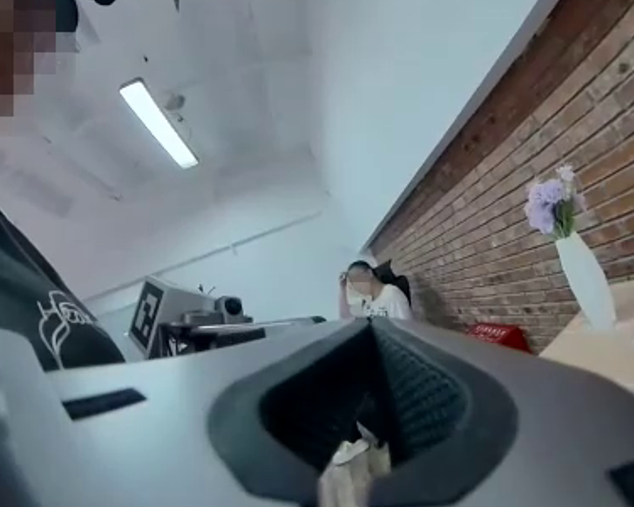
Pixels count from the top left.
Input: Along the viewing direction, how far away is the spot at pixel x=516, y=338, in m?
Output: 1.02
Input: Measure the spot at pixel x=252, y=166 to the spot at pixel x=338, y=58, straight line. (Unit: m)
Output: 2.52
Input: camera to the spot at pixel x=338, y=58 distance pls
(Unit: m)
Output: 1.41
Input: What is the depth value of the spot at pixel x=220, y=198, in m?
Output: 3.60
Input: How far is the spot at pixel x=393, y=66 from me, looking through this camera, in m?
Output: 0.92
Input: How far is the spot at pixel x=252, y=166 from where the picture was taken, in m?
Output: 3.68
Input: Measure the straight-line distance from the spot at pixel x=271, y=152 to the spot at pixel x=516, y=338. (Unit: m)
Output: 3.63
